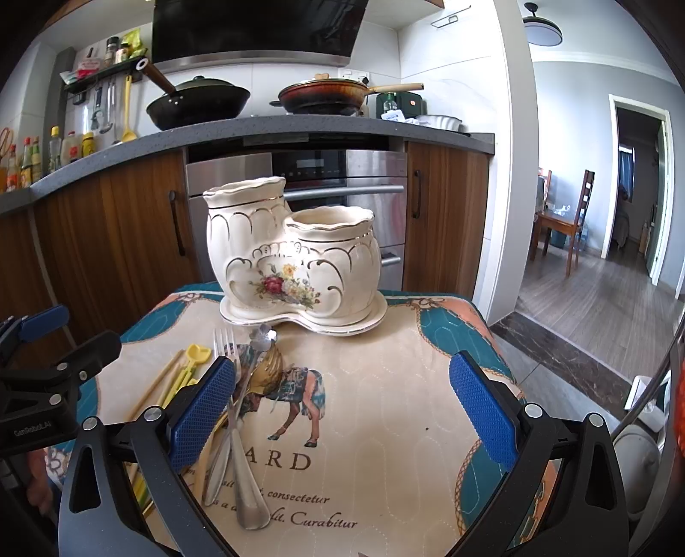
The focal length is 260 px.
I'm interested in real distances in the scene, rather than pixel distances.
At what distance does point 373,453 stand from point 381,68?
1.563m

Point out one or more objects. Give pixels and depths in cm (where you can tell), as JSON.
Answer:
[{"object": "silver fork", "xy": [224, 343], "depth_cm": 25.5}, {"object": "gold spoon", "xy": [265, 363], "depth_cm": 22.7}, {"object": "white ceramic utensil holder", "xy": [295, 252], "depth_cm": 22.2}, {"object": "floor", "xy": [578, 333]}, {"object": "quilted horse-print mat", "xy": [386, 385], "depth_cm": 20.2}, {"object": "grey counter", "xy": [256, 127], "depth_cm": 47.7}]

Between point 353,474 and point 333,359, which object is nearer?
point 353,474

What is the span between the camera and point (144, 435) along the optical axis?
0.048 metres

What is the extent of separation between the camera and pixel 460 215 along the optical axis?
892 mm

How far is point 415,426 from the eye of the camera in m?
0.162

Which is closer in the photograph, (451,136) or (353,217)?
(353,217)

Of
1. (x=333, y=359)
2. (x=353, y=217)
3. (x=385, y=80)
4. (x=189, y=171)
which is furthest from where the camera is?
(x=385, y=80)

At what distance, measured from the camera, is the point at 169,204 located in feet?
1.567

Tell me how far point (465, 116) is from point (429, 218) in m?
0.555

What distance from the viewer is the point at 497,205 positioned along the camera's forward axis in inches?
34.80

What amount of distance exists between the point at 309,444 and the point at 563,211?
11.529ft

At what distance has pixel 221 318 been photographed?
296mm

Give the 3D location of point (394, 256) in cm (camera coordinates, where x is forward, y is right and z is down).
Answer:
(79.4, 15.8, -8.1)

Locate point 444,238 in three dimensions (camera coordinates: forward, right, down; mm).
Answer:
(897, 368, -163)

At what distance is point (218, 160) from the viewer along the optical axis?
0.494 m

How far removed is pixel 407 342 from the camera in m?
0.250

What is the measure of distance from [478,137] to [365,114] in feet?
1.678
